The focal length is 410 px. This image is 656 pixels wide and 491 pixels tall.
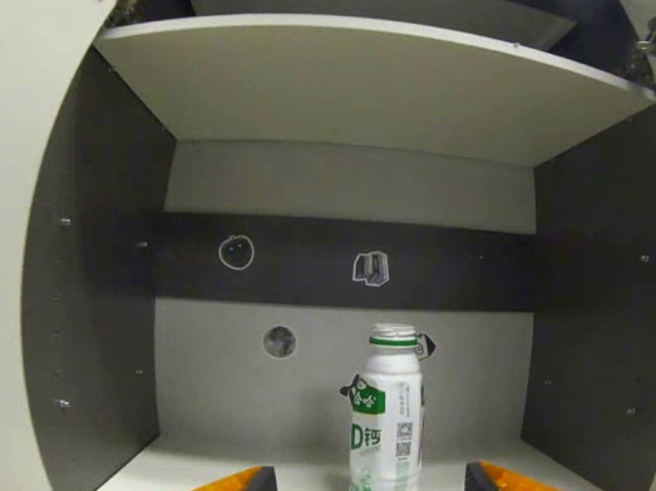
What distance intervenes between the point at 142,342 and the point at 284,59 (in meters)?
0.373

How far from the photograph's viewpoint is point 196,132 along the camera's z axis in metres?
0.477

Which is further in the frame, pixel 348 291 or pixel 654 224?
pixel 348 291

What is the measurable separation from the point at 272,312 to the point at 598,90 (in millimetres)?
448

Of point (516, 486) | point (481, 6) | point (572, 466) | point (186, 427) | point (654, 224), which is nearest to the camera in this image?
point (516, 486)

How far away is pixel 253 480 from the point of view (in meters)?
0.125

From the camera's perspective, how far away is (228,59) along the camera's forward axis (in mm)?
313

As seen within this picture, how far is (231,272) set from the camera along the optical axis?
475mm

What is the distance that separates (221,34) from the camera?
274 millimetres

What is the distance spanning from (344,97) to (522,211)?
0.998 feet

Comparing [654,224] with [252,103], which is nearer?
[654,224]

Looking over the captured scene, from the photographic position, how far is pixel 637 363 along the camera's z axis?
26.9cm

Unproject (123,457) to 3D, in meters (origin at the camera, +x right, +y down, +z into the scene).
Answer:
(-0.229, 0.248, 0.333)

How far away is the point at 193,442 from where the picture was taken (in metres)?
0.438

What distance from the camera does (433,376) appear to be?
466mm

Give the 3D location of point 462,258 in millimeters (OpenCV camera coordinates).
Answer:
(170, 17, 489)

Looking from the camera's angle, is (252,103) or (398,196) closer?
(252,103)

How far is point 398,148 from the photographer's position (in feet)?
1.667

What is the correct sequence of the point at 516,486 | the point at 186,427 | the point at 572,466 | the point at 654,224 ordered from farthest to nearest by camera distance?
the point at 186,427
the point at 572,466
the point at 654,224
the point at 516,486

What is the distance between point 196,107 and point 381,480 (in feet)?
1.496

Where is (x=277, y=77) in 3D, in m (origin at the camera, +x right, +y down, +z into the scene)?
(-0.050, -0.181, 0.347)

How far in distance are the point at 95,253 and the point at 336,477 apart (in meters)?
0.360

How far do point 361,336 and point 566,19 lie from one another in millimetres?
526
